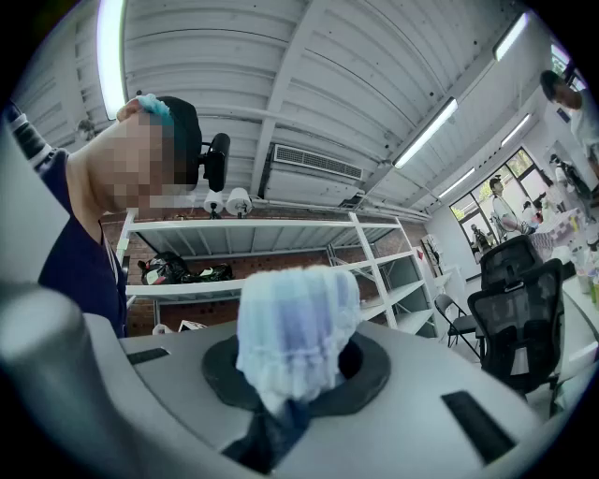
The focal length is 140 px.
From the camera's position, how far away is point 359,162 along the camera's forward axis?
1.805 m

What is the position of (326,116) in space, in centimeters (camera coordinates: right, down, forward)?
(26.2, -128.5, 117.6)

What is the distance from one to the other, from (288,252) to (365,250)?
800mm

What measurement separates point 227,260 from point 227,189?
1.022 metres

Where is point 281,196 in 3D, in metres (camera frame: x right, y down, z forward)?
(-0.243, -0.540, 1.701)

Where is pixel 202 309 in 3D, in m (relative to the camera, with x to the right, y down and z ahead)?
(-0.869, 0.609, 1.032)

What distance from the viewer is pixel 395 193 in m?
2.715

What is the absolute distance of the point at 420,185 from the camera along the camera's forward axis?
8.483ft

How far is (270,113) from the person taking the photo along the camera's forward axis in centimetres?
89.9

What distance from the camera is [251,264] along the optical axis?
1397 millimetres

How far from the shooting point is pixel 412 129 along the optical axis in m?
1.330

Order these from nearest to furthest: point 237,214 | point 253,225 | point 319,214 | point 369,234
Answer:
point 253,225 → point 237,214 → point 369,234 → point 319,214

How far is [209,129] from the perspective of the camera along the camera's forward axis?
40.03 inches

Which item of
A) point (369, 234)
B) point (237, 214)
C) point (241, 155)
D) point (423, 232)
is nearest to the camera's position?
point (237, 214)

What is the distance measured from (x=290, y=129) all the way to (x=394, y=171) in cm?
195.1

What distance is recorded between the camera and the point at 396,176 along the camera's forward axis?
219.7 cm

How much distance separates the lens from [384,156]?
1768mm

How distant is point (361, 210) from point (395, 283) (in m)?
1.304

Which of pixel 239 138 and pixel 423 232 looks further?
pixel 423 232

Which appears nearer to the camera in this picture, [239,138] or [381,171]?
[239,138]

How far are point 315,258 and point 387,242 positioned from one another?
1644mm

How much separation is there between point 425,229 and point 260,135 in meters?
5.337

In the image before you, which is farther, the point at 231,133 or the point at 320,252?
the point at 320,252
